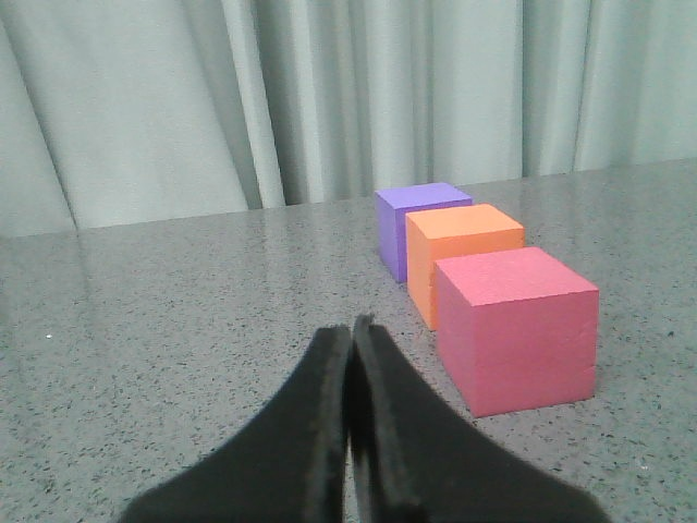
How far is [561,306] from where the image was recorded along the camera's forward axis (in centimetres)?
23.8

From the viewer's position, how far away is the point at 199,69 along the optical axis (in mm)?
582

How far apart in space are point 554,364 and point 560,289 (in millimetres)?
35

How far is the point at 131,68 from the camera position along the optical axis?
0.57 m

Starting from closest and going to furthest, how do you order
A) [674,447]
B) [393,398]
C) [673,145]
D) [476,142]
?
[393,398]
[674,447]
[476,142]
[673,145]

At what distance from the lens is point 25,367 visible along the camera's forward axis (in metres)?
0.33

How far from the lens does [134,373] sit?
0.31 metres

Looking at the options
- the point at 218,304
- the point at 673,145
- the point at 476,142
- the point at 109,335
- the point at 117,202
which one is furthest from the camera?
the point at 673,145

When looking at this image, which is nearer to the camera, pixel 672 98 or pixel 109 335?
pixel 109 335

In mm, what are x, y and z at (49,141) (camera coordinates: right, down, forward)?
(-327, -105, 587)

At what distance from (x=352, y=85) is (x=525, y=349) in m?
0.46

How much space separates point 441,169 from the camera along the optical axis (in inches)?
26.71

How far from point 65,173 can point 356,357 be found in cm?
59.8

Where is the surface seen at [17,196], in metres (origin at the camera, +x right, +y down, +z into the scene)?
(-0.364, -0.044, 0.592)

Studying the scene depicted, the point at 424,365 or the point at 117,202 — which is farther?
the point at 117,202

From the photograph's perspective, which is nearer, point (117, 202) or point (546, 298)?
point (546, 298)

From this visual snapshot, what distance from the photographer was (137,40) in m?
0.56

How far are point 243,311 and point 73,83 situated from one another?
36.0 centimetres

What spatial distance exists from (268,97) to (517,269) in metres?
0.43

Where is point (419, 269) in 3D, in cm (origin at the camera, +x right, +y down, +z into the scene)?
(4.5, 2.1, 34.1)

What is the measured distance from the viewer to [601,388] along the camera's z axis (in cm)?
26.2

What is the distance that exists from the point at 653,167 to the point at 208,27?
55.4 cm

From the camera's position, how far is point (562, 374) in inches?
9.80
